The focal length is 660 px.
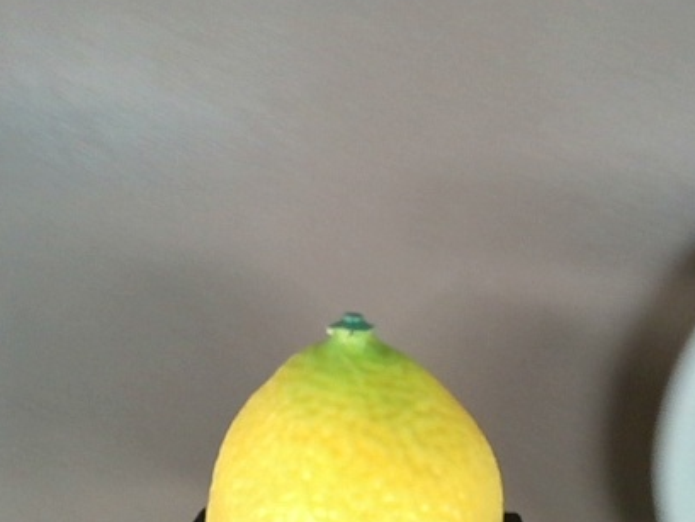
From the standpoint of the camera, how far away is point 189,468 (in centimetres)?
26.5

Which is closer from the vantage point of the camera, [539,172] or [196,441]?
[539,172]

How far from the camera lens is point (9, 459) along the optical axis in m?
0.272

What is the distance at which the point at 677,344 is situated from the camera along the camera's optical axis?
9.38 inches

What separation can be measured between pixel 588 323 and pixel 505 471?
6.8 centimetres

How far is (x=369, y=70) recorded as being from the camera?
0.235m

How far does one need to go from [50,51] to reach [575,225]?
0.645 ft

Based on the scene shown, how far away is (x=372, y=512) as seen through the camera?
111 millimetres

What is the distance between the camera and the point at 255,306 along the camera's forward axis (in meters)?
0.252

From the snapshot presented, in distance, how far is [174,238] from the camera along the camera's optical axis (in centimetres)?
25.2

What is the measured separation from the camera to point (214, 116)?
243mm

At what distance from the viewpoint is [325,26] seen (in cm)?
23.5

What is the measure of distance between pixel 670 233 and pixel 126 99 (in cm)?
20.2

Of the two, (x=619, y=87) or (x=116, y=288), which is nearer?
(x=619, y=87)

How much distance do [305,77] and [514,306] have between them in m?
0.112

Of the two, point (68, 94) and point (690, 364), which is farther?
point (68, 94)

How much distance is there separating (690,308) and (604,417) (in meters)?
0.053

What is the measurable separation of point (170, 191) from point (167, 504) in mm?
126

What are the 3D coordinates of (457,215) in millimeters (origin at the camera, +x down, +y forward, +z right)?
(-16, 240, 40)

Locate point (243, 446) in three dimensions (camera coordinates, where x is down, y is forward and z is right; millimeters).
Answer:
(36, 127, -20)

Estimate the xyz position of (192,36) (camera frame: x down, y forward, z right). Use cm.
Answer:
(-7.7, 24.0, -5.3)
